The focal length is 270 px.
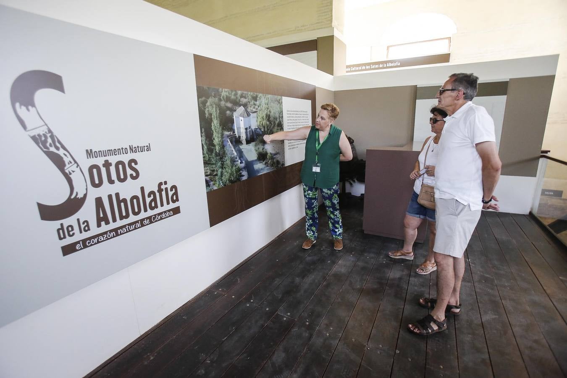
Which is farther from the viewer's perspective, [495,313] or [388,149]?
[388,149]

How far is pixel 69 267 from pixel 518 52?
9.41 meters

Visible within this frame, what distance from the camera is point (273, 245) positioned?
131 inches

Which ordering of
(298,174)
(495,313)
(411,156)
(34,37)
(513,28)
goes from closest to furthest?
(34,37) → (495,313) → (411,156) → (298,174) → (513,28)

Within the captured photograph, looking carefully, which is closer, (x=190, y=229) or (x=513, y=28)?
(x=190, y=229)

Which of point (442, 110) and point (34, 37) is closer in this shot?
point (34, 37)

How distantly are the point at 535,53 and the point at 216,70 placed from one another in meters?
8.12

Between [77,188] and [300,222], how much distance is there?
2.95 meters

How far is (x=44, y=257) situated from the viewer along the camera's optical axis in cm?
136

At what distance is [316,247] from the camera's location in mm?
3266

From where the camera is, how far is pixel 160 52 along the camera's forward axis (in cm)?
179

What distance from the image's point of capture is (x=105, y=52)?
1.50 m

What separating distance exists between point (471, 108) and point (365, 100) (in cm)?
324

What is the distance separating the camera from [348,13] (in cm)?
870

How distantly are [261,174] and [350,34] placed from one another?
7897 mm

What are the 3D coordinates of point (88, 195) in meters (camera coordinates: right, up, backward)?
(-1.06, -0.04, -1.48)

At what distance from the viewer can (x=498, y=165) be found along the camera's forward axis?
1589mm

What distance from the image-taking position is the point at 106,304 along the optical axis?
1.73 metres

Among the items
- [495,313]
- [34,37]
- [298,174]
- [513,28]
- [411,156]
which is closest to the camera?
[34,37]

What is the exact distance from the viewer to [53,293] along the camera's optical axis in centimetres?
141

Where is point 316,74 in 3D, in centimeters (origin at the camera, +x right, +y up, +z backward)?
(51, 175, -417)

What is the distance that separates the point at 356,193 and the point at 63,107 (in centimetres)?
453

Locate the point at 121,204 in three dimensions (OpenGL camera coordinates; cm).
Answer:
(-98, -9, -164)
